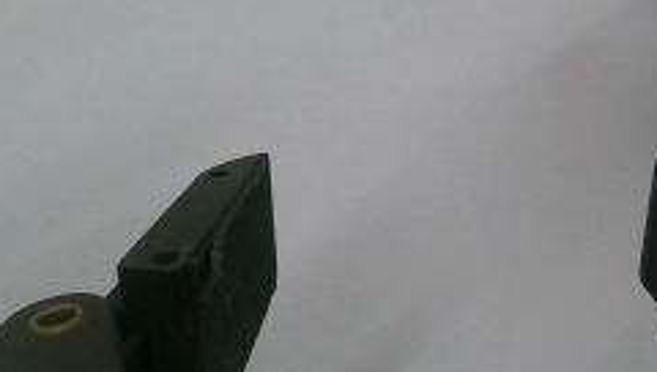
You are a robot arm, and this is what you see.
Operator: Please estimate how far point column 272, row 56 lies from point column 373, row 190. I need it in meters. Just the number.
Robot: 0.07
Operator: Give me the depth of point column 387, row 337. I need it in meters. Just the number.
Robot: 0.17
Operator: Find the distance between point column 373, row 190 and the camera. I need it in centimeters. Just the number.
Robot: 20
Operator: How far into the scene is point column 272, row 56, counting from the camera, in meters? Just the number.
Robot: 0.24
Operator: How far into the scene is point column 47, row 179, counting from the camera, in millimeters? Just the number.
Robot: 191
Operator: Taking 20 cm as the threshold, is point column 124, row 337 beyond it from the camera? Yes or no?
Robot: no
